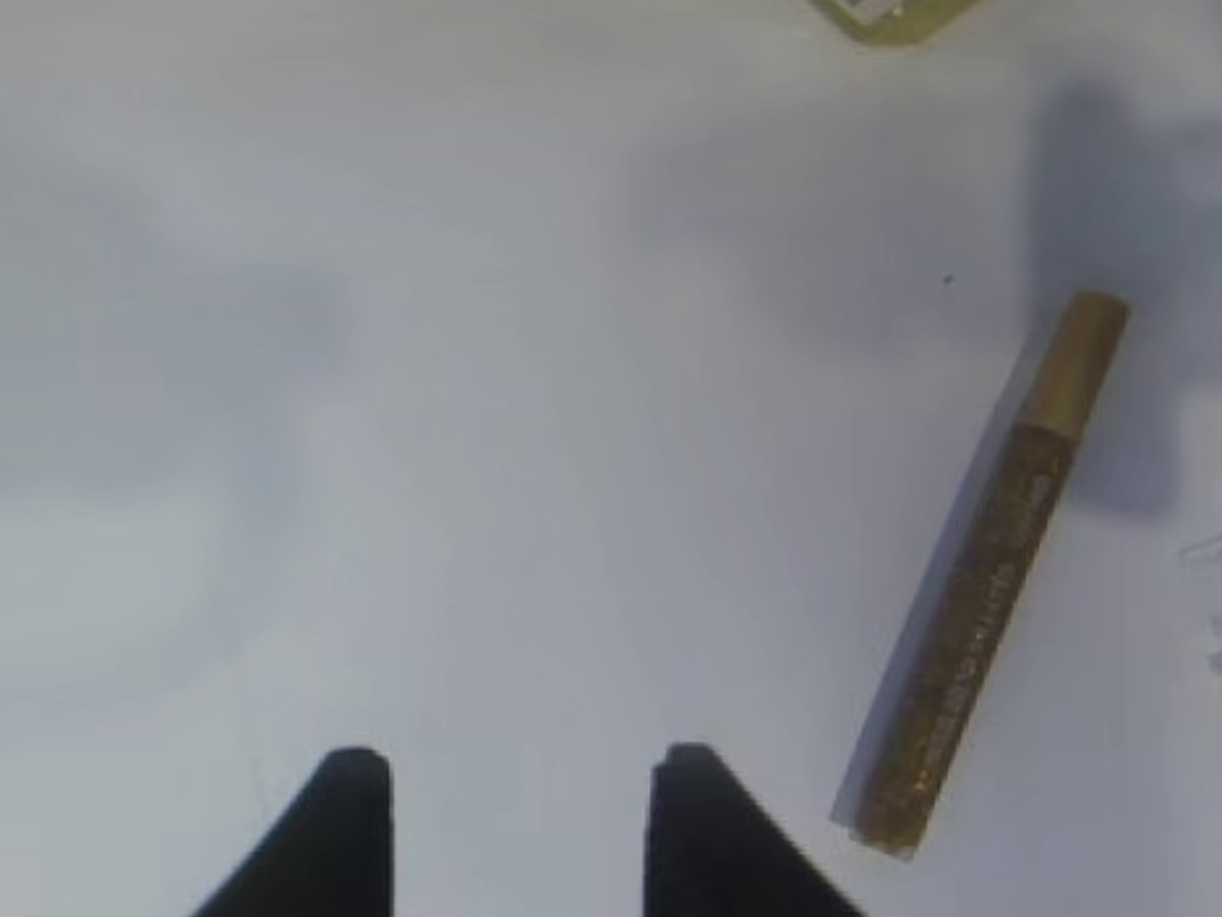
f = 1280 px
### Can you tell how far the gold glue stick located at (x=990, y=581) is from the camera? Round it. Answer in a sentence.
The gold glue stick located at (x=990, y=581) appears at a camera distance of 11 inches.

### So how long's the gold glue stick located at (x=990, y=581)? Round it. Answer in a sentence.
Physically, the gold glue stick located at (x=990, y=581) is about 5 inches in length.

